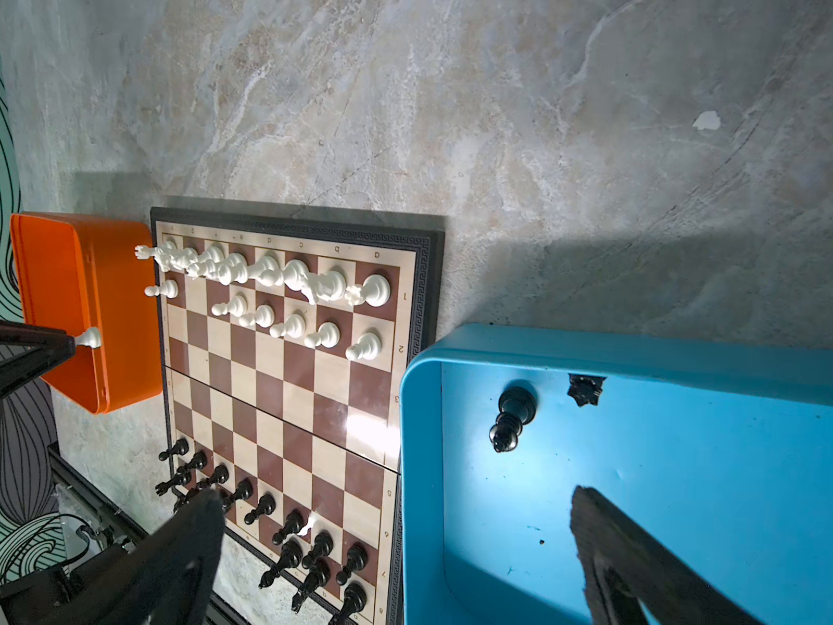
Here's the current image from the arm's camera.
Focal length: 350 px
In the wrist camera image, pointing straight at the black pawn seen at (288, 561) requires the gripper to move down.
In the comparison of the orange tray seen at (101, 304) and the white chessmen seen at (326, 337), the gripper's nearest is the white chessmen.
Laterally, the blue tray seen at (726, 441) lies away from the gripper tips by one hundred forty-six millimetres to the right.
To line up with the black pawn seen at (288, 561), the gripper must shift left.
